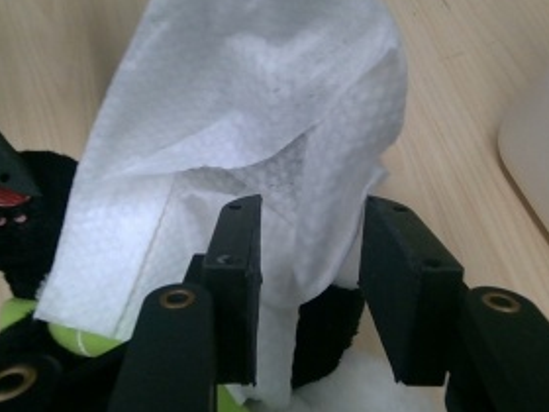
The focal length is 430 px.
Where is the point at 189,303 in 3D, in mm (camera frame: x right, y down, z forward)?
(-13, 15, 67)

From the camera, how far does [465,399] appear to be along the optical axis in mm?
67

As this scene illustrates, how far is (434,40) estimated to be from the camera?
0.973 ft

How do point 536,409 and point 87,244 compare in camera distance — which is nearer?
point 536,409

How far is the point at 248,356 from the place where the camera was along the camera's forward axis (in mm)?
77

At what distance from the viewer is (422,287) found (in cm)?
7.2

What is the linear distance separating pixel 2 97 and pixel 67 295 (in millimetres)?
213

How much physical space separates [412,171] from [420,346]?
20.3cm

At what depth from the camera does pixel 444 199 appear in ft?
0.848

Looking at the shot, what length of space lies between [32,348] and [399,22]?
29.4cm

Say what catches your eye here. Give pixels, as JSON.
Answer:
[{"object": "wipe", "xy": [248, 122]}]

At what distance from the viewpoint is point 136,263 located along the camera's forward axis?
0.124 m

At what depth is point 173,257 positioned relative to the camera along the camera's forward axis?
0.123 metres

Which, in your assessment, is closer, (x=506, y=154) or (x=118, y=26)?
(x=506, y=154)

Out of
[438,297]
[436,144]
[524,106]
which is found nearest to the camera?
[438,297]

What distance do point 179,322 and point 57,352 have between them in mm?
85

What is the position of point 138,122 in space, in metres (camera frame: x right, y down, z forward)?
(-0.043, -0.026, 0.134)

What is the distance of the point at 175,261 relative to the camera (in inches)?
4.84
